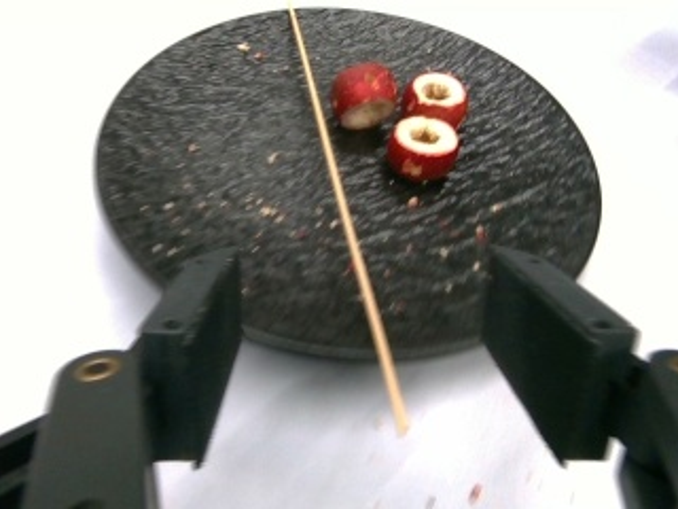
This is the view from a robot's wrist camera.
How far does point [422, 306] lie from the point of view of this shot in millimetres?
158 mm
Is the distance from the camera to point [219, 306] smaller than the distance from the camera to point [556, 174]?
yes
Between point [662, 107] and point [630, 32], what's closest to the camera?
point [662, 107]
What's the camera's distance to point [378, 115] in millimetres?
210 mm
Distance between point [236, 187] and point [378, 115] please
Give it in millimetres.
74 mm
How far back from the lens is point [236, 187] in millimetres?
186 mm
